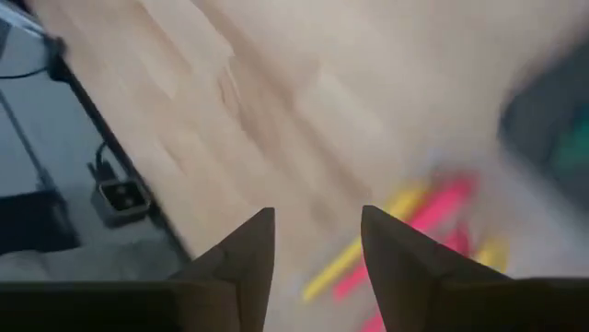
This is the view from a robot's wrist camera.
Query: fingertips to the yellow marker seen at x=401, y=207 under 90 mm? (Y/N)
Result: N
